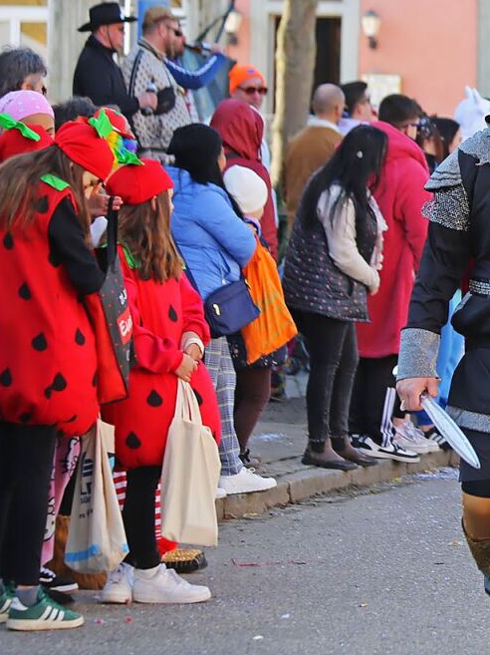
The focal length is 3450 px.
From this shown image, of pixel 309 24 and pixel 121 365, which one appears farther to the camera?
pixel 309 24

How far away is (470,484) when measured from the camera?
10.2 meters

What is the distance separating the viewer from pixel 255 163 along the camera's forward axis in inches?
756

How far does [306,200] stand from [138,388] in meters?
5.94

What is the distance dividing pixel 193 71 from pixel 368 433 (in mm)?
3013

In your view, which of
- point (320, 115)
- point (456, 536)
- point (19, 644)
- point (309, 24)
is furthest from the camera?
point (309, 24)

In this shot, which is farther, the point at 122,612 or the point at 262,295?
the point at 262,295

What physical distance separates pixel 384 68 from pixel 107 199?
1360 inches

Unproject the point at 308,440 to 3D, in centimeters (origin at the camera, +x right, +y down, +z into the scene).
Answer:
(36, 65, 1980)

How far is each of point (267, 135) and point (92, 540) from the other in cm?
3342

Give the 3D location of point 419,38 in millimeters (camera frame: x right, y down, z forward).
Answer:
(2384, -3940, 46981)

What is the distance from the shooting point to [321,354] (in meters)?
18.6

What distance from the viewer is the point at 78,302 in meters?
12.1

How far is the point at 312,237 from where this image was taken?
18.7 metres

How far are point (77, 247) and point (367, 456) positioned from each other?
812cm

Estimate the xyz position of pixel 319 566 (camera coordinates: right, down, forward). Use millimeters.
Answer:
(316, 1018, 14672)

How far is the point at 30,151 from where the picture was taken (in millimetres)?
12707

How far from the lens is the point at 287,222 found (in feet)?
83.6

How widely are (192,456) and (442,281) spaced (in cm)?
265

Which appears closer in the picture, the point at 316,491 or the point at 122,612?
the point at 122,612

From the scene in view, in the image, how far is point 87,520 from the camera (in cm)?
1254

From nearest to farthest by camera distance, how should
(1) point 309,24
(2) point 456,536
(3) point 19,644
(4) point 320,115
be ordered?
(3) point 19,644 < (2) point 456,536 < (4) point 320,115 < (1) point 309,24

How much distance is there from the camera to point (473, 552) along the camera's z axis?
1045cm
